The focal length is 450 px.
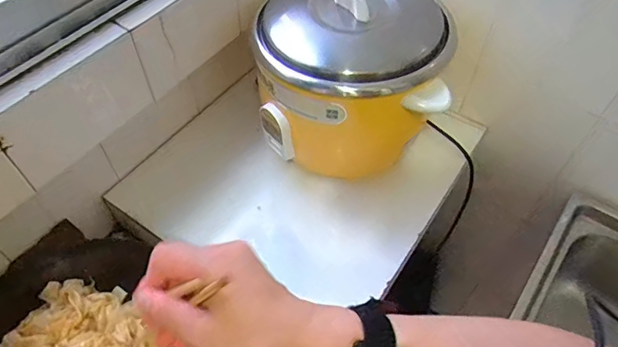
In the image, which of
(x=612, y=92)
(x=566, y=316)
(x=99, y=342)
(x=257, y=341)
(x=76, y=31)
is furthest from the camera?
(x=566, y=316)

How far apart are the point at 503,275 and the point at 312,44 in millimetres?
742

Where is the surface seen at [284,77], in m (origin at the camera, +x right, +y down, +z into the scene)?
(-0.034, -0.131, 0.619)

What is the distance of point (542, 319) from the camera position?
0.960 meters

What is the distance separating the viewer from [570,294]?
91.7 cm

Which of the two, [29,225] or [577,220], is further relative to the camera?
[577,220]

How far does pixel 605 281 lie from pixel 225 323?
33.75 inches

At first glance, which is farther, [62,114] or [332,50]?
[332,50]

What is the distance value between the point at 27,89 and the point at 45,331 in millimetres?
275

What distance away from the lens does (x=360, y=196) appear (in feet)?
2.765

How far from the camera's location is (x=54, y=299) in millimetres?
549

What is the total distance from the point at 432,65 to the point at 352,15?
0.134m

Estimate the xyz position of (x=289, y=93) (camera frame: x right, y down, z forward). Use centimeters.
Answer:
(-2.7, -11.1, 63.2)

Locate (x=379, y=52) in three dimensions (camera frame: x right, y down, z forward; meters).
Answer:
(0.114, -0.197, 0.741)

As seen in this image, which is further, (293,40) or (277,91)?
(293,40)

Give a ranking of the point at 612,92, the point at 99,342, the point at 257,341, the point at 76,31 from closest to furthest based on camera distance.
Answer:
the point at 257,341 < the point at 99,342 < the point at 76,31 < the point at 612,92

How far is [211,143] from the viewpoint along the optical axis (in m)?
0.840

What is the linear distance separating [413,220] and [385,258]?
0.589 ft

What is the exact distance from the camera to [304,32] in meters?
0.823

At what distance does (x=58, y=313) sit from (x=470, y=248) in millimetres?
937

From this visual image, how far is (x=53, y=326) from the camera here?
1.651ft

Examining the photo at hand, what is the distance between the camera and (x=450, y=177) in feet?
2.743

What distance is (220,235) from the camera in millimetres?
729
